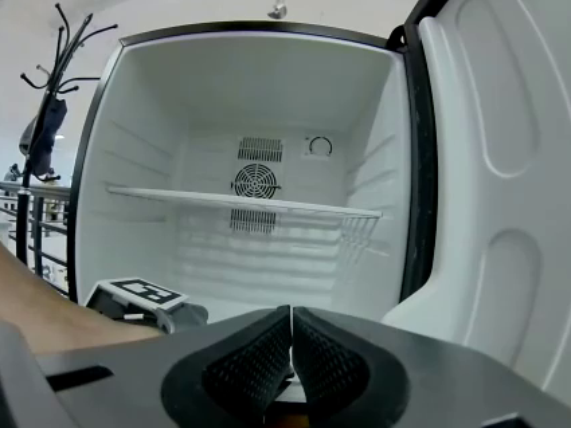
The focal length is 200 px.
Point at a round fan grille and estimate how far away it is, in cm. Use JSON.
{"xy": [254, 179], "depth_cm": 40.9}
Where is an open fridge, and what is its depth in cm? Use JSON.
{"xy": [249, 236], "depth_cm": 39.4}
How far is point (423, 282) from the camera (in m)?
0.137
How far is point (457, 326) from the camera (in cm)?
10.0
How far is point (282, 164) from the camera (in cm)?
41.4
